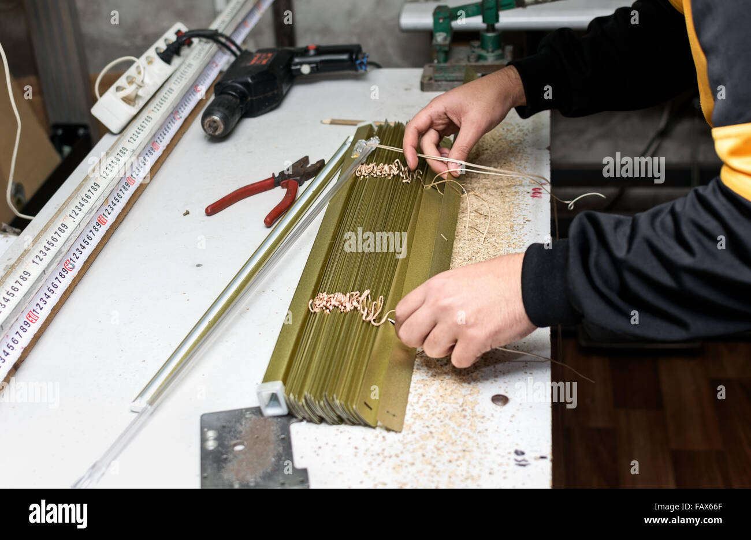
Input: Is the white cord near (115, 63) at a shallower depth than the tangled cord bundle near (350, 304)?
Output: No
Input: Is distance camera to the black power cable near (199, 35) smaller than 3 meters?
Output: Yes
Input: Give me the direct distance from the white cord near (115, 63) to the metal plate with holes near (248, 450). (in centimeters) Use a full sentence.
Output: A straight line from the white cord near (115, 63) to the metal plate with holes near (248, 450) would be 74.7 centimeters long.
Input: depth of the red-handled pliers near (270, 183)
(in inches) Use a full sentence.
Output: From the lens, the red-handled pliers near (270, 183) is about 54.5 inches away.
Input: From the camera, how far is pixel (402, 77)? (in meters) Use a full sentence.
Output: From the viewpoint of this photo, pixel (402, 77) is 1.674 meters away.
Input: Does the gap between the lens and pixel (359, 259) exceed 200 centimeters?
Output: No
